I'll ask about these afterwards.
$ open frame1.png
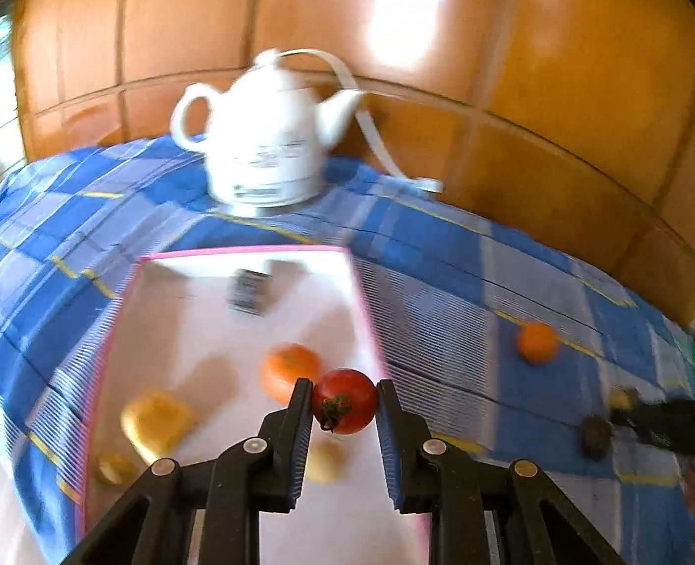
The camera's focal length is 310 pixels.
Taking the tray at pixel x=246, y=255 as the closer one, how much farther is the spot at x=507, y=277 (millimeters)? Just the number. 91
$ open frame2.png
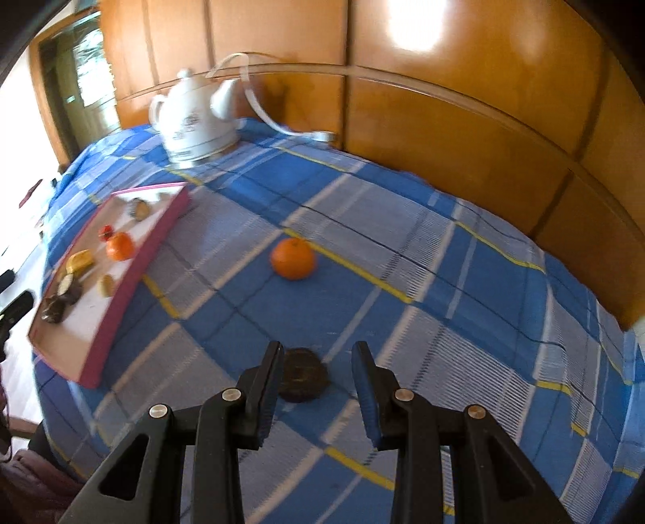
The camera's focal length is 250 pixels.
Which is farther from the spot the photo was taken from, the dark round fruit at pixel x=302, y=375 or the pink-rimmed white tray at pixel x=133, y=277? pink-rimmed white tray
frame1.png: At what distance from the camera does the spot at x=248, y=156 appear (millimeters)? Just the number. 300
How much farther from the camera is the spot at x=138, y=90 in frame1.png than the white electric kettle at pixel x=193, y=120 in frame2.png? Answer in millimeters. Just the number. 149
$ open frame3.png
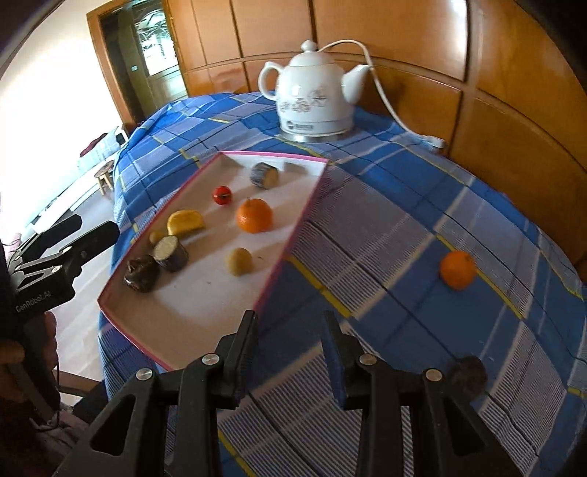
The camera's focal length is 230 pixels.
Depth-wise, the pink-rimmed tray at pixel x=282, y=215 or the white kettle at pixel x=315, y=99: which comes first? pink-rimmed tray
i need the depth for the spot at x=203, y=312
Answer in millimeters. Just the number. 206
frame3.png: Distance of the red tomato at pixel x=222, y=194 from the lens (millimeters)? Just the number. 278
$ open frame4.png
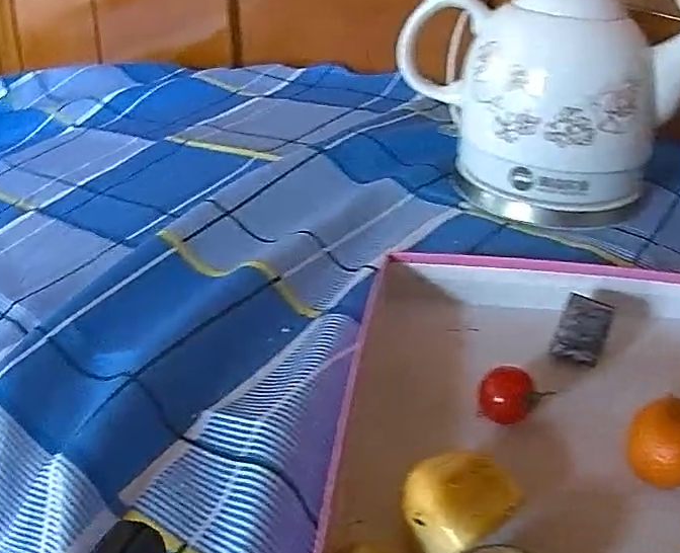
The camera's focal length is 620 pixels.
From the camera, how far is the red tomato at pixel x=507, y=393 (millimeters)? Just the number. 257
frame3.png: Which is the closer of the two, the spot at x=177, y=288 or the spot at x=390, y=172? spot at x=177, y=288
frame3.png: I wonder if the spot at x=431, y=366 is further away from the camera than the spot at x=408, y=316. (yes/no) no
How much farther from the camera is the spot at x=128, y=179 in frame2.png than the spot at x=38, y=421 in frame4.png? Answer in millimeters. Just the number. 101
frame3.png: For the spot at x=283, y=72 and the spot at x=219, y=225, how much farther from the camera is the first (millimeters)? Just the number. 47
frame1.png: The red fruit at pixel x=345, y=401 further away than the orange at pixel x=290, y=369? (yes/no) no
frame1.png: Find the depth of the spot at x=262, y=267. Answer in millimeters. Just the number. 268
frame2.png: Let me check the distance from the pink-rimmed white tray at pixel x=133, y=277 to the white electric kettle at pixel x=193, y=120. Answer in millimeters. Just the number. 292
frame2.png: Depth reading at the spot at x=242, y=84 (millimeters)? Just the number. 329
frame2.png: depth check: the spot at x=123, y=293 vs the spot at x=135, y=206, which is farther spot at x=135, y=206
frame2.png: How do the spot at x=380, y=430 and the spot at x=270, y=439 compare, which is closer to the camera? spot at x=380, y=430
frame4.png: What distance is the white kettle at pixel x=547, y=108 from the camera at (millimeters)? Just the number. 389
